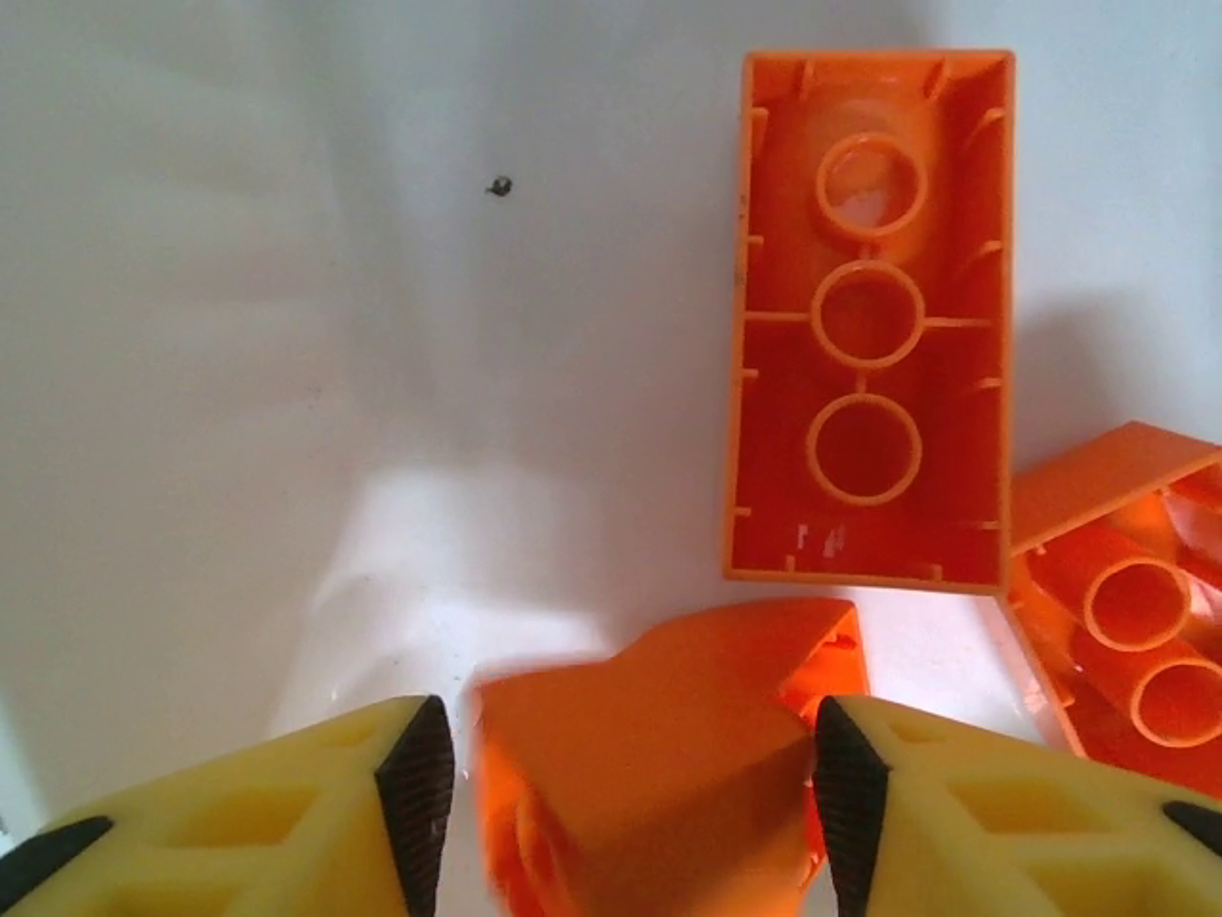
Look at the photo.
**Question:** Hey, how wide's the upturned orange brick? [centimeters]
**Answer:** 3.1 centimeters

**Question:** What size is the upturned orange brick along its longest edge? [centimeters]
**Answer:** 6.2 centimeters

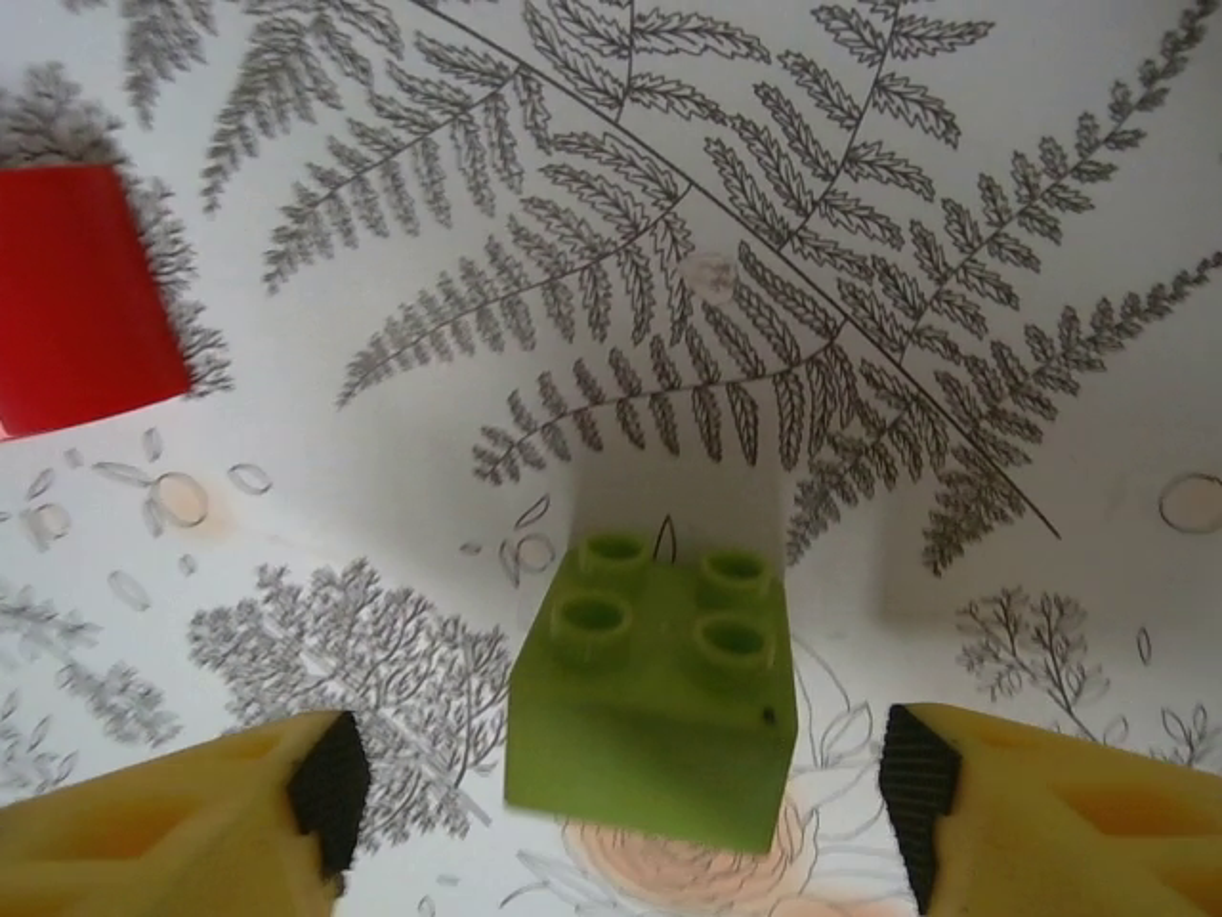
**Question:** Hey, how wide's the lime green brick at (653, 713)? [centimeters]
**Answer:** 3.1 centimeters

